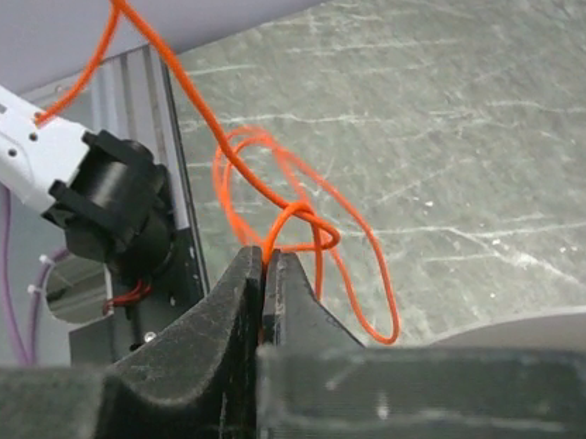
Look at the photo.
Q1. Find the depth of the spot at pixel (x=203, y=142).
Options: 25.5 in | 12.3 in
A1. 25.5 in

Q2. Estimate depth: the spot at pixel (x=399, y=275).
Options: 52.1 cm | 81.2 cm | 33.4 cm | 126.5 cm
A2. 52.1 cm

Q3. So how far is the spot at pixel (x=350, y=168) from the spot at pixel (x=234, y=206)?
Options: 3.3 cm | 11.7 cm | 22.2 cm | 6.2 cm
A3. 11.7 cm

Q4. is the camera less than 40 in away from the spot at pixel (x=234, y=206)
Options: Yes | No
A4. Yes

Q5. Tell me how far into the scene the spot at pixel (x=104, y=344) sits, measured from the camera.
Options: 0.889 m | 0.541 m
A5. 0.541 m

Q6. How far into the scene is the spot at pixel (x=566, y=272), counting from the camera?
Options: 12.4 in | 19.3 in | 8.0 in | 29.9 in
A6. 19.3 in

